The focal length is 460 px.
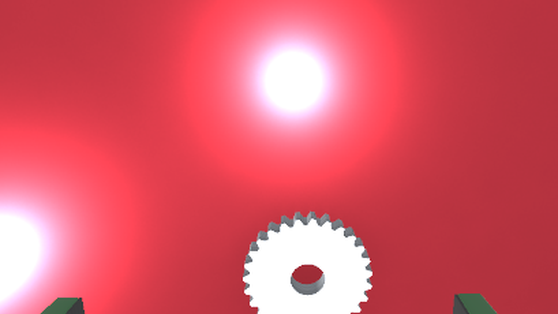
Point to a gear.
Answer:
[314,296]

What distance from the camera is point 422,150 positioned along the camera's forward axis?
0.498 feet

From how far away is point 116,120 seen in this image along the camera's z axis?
0.499 feet

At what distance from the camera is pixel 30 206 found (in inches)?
6.30

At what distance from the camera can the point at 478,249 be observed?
6.28 inches

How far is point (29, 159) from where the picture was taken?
156 mm

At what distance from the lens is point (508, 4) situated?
0.14 meters
